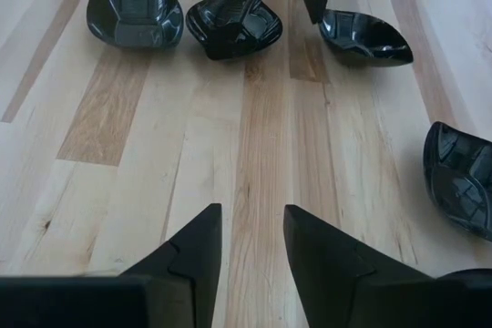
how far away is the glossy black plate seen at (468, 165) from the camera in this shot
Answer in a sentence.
The glossy black plate seen at (468, 165) is at a depth of 0.222 meters.

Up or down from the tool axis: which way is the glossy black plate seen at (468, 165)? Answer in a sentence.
For pointing at the glossy black plate seen at (468, 165), the required vertical shift in gripper coordinates is down.

